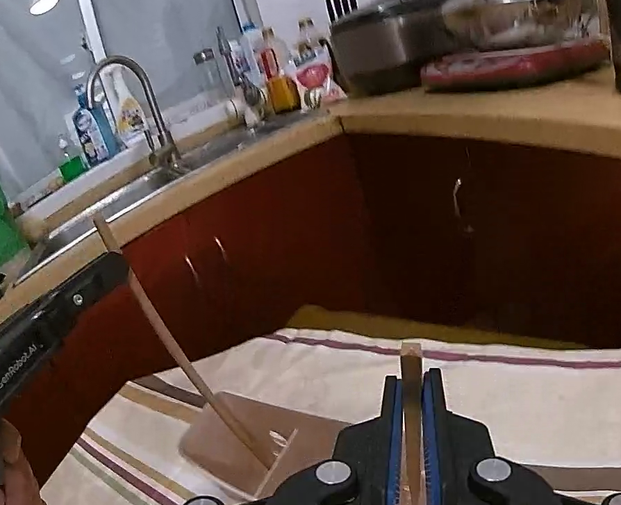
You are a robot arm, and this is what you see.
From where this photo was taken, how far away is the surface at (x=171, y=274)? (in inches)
Roughly 32.0 inches.

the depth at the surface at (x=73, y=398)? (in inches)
Roughly 30.5 inches.

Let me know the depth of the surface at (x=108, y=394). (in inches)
Roughly 32.0 inches.

